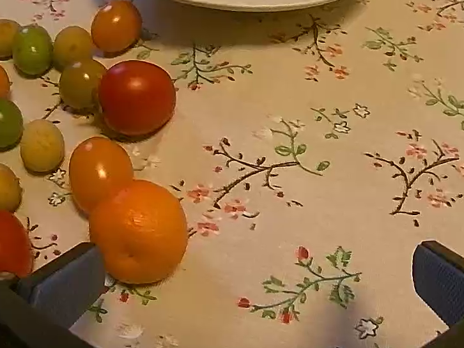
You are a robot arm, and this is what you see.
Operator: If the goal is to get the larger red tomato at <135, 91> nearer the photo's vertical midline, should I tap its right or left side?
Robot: left
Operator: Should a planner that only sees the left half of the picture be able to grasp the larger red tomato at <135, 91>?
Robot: yes
